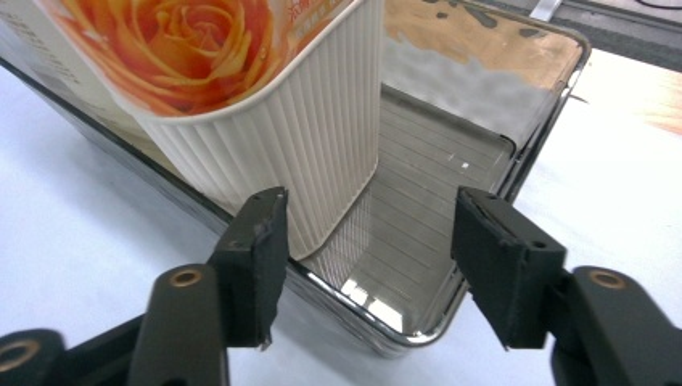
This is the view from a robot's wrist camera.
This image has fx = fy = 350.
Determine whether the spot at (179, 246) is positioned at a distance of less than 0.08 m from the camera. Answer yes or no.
No

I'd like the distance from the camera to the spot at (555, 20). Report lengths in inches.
Approximately 48.3 in

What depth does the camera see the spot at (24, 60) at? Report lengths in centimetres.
Approximately 16.5 cm

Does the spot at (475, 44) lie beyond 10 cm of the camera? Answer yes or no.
Yes

